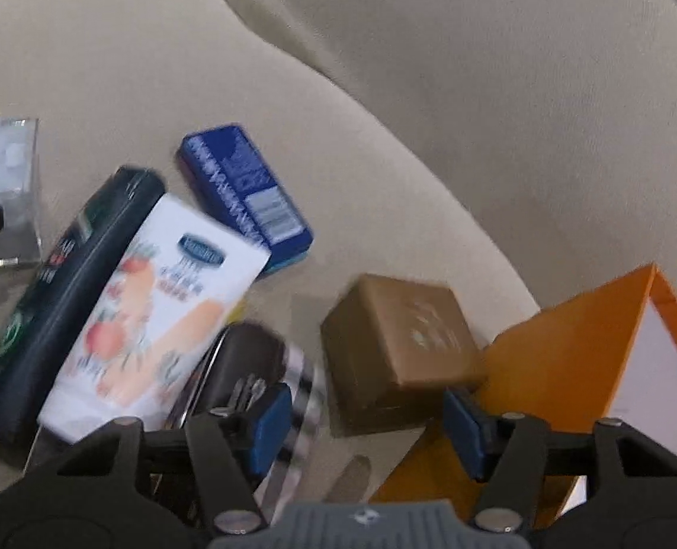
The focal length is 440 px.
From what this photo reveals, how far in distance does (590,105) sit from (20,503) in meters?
0.379

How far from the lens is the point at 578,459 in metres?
0.085

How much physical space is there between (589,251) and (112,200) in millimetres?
344

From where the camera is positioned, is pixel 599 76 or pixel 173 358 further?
pixel 599 76

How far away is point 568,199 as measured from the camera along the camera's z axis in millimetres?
334

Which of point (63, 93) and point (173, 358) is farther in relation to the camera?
point (63, 93)

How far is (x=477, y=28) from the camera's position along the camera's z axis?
1.008 feet

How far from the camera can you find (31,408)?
0.443 feet

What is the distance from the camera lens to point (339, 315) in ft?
0.766

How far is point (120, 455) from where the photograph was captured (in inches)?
2.92

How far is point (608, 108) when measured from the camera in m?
0.290

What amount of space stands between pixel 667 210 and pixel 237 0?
0.426m

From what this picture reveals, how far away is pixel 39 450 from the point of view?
130 millimetres

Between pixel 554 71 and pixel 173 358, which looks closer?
pixel 173 358

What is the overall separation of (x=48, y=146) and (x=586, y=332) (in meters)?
0.302

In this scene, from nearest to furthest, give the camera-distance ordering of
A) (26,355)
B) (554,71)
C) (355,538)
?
(355,538) < (26,355) < (554,71)

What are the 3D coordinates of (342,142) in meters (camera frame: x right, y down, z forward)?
(0.002, -0.096, 0.329)

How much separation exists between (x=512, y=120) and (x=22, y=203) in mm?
327

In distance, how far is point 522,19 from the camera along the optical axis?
29.0 centimetres

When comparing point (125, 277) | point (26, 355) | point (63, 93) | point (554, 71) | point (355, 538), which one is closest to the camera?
point (355, 538)

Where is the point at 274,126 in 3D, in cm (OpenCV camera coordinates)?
(-4.5, -10.2, 30.9)

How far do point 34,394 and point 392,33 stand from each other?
1.137ft

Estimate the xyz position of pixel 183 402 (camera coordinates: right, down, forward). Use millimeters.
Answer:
(-59, 48, 164)
